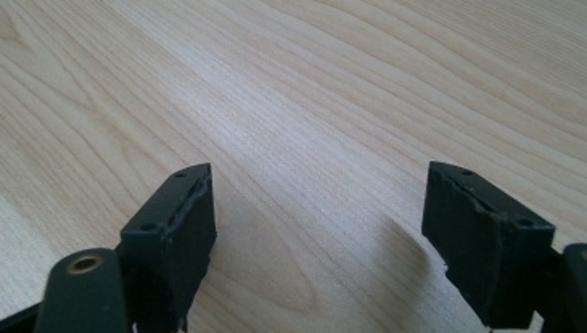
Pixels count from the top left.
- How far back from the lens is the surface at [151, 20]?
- 0.153m.
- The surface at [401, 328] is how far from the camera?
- 0.096m.
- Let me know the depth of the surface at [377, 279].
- 0.103m.
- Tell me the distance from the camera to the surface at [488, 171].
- 0.126m.
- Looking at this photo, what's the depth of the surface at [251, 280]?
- 0.100m.
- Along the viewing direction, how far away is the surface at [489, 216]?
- 0.068m.
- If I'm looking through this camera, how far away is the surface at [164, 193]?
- 0.074m.
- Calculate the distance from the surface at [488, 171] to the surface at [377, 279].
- 0.060m.
